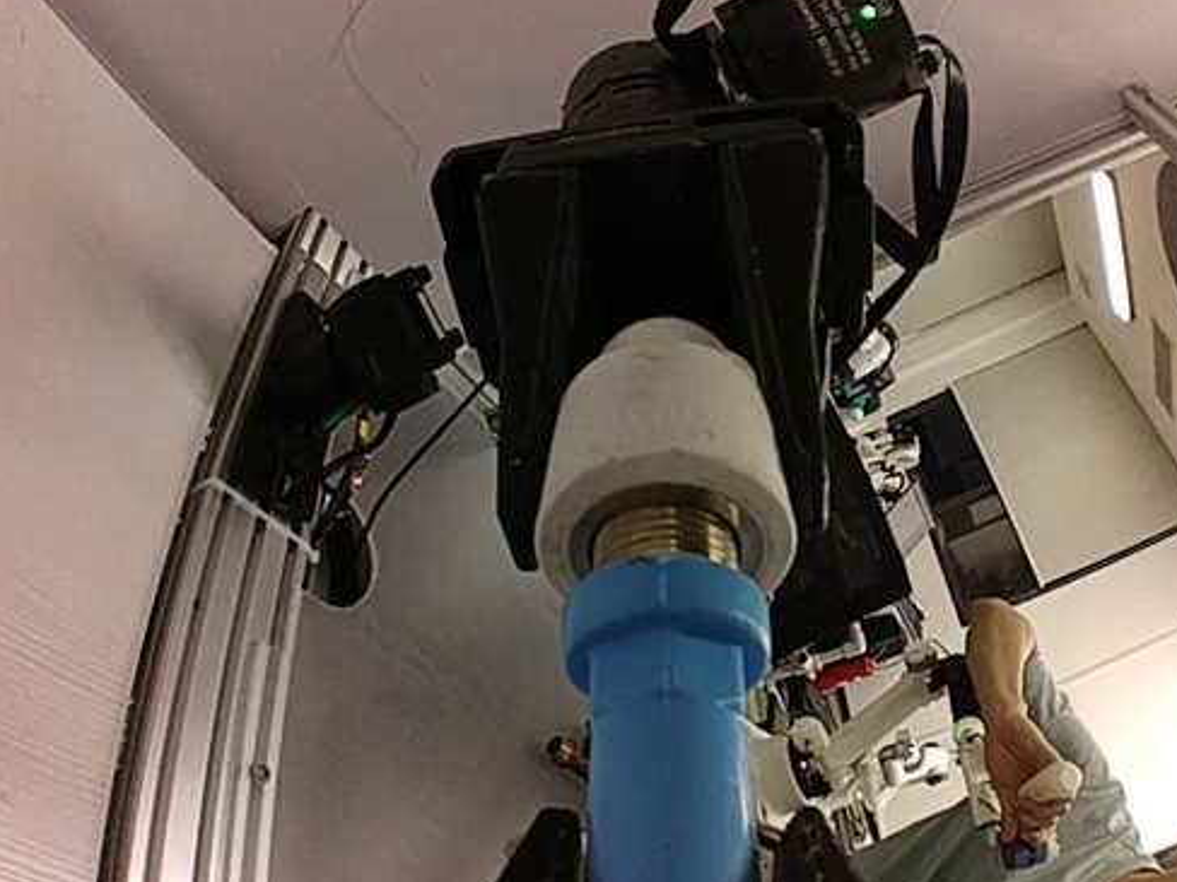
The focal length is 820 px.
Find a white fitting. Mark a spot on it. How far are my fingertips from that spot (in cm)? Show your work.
Where the fingertips would meet: pixel (691, 834), depth ≈ 9.4 cm
White fitting: pixel (669, 410), depth ≈ 11.4 cm
Ahead = object depth - fingertip depth = 11.4 - 9.4 = 2.0 cm
Right of the fingertips ≈ -0.3 cm
Down from the fingertips ≈ -5.3 cm
Straight-line distance = √(ahead² + right² + down²) = √(2.0² + (-0.3)² + (-5.3)²) = 5.7 cm
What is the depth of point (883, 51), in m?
0.231
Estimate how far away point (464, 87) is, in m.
0.595
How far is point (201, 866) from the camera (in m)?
0.333
